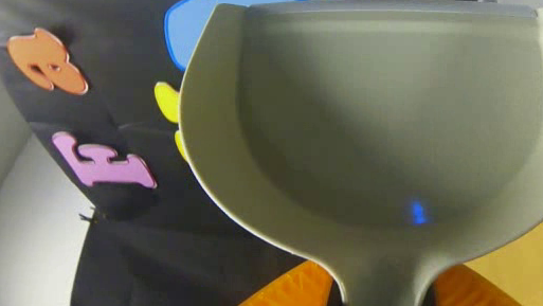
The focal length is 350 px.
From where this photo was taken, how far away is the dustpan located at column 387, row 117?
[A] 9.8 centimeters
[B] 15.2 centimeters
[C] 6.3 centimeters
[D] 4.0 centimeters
B
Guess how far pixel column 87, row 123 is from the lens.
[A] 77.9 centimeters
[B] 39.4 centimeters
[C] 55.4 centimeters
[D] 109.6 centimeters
C
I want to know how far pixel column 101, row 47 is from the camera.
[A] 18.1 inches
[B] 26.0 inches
A
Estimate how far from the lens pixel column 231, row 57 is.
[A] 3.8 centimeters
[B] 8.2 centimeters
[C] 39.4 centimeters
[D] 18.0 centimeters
D
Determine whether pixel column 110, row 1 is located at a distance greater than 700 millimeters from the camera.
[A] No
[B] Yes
A
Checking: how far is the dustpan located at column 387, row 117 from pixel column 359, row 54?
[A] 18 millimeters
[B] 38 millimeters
B
